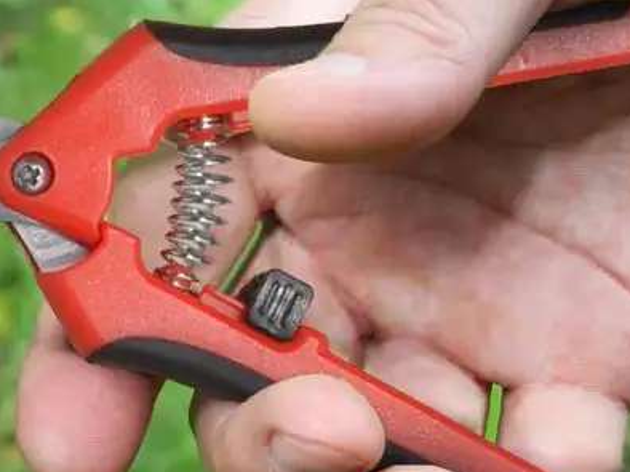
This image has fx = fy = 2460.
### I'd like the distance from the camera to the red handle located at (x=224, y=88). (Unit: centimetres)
Maybe 40.0 centimetres.

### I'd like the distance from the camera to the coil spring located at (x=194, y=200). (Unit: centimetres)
Maybe 41.7 centimetres.

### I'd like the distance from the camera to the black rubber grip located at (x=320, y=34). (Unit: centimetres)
Maybe 39.9 centimetres.

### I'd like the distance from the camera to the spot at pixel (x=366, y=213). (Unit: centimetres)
Maybe 48.5 centimetres.

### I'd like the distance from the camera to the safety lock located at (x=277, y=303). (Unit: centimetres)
Maybe 40.8 centimetres.

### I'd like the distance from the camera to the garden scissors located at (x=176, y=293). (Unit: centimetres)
Maybe 40.3 centimetres.

